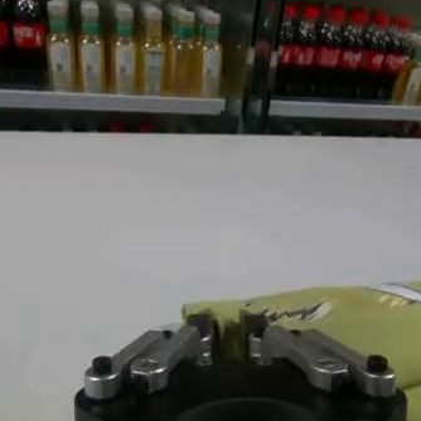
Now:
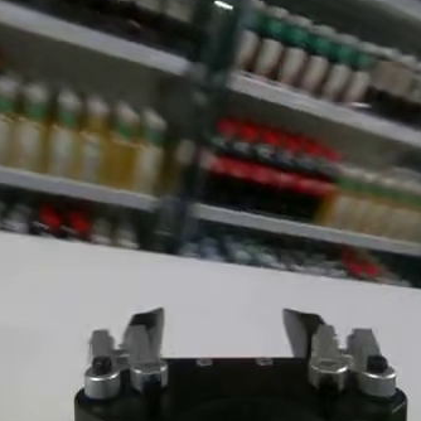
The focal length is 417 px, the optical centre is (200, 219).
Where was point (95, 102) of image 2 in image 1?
[147, 6]
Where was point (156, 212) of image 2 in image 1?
[224, 115]
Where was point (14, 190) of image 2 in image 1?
[83, 115]
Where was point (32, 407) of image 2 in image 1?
[232, 258]
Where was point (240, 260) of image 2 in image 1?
hidden
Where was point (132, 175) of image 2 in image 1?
[197, 80]
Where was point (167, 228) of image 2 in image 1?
[241, 128]
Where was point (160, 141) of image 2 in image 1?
[217, 38]
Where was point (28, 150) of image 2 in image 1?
[92, 70]
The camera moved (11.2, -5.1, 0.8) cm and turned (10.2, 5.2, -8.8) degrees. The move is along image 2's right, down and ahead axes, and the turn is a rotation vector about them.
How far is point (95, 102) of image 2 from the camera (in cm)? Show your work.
In image 1: (147, 6)
Lens distortion: small
Without the rotation = (147, 6) rotated by (-10.2, -5.2, 8.8) degrees = (139, 83)
Disparity in x = 139 - 95 = 44 px
Pixels from centre = 139 - 200 = -61 px
Depth = (focal length * move right - pixels from centre * move ahead) / disparity = (417 * 11.2 - (-61) * 0.8) / 44 = (4670.4 - (-48.8)) / 44 = 4719.2 / 44 = 107.3 cm
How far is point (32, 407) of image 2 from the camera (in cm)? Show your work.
In image 1: (232, 258)
Lens distortion: small
Without the rotation = (232, 258) rotated by (-10.2, -5.2, 8.8) degrees = (182, 336)
Disparity in x = 182 - 32 = 150 px
Pixels from centre = 182 - 200 = -18 px
Depth = (focal length * move right - pixels from centre * move ahead) / disparity = (417 * 11.2 - (-18) * 0.8) / 150 = (4670.4 - (-14.4)) / 150 = 4684.8 / 150 = 31.2 cm
